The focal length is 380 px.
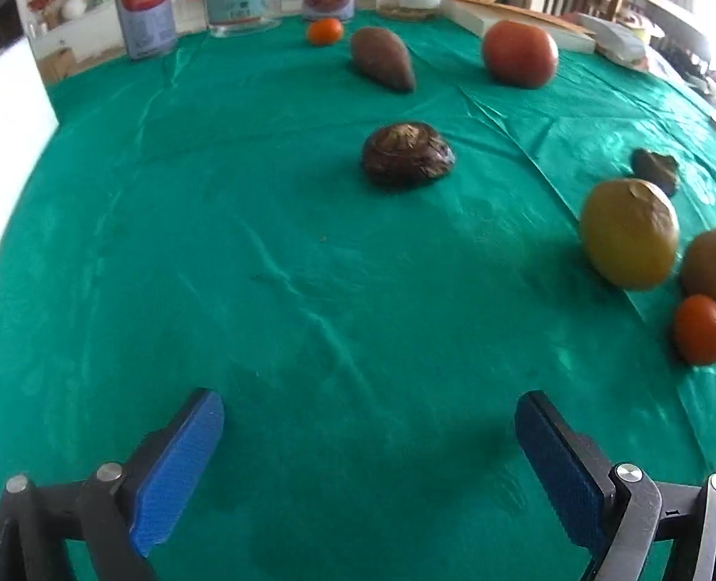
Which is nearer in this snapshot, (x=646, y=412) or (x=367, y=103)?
(x=646, y=412)

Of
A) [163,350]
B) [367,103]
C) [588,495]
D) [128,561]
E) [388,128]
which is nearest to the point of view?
[128,561]

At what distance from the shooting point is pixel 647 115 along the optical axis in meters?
0.278

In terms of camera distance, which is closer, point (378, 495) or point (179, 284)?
point (378, 495)

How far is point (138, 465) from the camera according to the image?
2.78 inches

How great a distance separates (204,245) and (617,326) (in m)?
0.186

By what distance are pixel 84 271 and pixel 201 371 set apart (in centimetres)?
8.9

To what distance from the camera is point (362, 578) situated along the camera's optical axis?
8.6cm

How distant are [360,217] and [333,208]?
0.53 inches

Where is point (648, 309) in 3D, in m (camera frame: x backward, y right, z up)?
(-0.141, 0.139, -0.009)

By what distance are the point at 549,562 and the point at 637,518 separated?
57 millimetres

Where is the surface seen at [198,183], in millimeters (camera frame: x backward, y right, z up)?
(-180, -85, 57)

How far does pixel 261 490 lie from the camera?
0.101 meters

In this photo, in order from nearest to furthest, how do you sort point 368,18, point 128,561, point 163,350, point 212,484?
point 128,561 → point 212,484 → point 163,350 → point 368,18

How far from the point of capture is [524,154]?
0.203 m

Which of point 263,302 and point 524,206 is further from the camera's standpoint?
point 524,206

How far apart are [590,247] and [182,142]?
0.764 ft

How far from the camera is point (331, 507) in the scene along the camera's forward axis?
99 mm

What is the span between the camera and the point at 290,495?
0.101 metres

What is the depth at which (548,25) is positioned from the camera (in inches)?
13.98

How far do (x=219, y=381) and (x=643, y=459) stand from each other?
162 millimetres

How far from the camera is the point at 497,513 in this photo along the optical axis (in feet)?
0.319

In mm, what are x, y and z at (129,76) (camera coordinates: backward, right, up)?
(-285, -235, 218)
